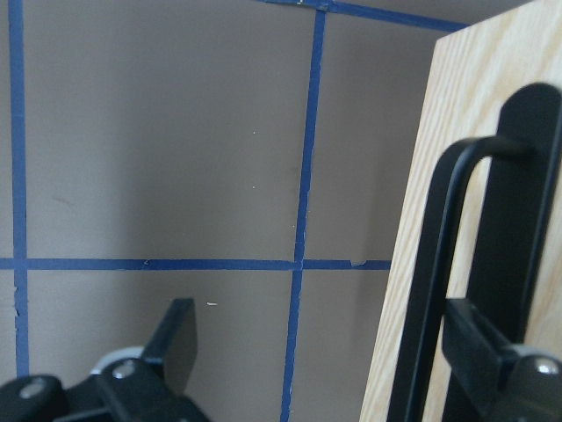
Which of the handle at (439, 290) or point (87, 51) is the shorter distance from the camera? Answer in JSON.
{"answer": "handle at (439, 290)"}
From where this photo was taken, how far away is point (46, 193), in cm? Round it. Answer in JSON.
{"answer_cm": 34}
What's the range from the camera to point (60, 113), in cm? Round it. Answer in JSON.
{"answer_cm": 33}
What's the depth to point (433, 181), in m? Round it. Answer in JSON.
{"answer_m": 0.14}
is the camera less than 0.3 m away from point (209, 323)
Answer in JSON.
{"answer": false}
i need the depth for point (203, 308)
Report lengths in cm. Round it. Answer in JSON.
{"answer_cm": 38}
